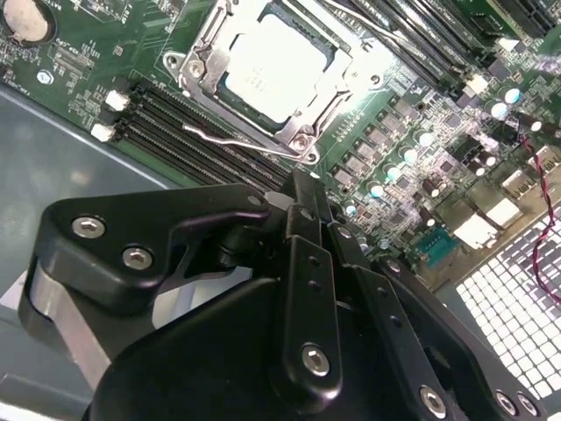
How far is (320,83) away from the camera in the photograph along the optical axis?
0.610ft

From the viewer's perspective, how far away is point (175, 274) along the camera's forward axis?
0.095 m

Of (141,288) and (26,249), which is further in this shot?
(26,249)

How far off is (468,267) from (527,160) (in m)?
0.073

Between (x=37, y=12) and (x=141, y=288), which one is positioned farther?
(x=37, y=12)

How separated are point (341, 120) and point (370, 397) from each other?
0.536 ft

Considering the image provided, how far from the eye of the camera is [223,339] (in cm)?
6.6

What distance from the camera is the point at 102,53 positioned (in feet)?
0.601

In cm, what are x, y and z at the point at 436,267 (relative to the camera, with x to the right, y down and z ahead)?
(10.9, 4.0, 23.9)

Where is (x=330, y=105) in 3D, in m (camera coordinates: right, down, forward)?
(0.028, -0.058, 0.194)

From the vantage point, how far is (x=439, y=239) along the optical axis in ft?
0.787

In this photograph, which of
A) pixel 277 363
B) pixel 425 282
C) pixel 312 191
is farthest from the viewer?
pixel 425 282

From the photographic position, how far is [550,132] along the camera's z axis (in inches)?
7.87

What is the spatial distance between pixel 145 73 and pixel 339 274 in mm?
155

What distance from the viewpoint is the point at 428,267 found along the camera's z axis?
24.5 cm

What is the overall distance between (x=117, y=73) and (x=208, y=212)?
138 millimetres

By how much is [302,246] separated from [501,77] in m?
0.173

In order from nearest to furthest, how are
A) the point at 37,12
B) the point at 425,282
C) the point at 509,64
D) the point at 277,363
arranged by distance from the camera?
the point at 277,363
the point at 37,12
the point at 509,64
the point at 425,282

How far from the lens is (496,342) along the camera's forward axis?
18.2 centimetres

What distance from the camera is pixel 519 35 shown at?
15.4 centimetres

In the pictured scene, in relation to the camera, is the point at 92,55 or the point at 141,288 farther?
the point at 92,55

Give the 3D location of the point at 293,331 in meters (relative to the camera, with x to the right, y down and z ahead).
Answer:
(0.003, 0.024, 0.067)
